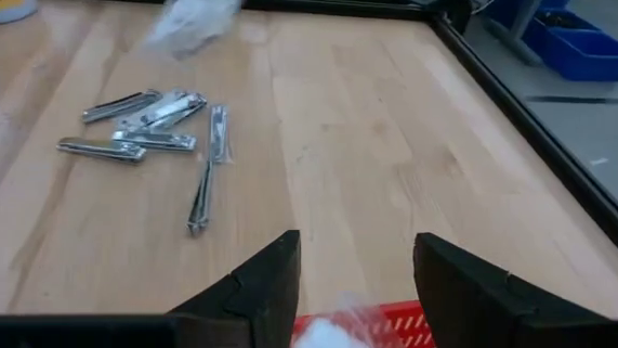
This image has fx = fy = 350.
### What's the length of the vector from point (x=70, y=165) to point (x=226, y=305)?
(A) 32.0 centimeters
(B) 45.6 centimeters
A

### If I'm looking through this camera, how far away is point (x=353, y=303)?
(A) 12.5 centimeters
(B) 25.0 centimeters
B

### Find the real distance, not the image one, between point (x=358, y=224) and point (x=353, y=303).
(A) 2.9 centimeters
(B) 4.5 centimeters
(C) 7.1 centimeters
C

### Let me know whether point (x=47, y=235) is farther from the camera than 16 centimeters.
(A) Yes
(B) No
A

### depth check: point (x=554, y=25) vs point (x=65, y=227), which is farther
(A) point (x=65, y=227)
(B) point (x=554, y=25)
B

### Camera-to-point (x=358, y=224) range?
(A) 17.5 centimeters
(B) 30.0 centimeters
B

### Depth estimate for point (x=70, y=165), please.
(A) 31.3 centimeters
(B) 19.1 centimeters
A

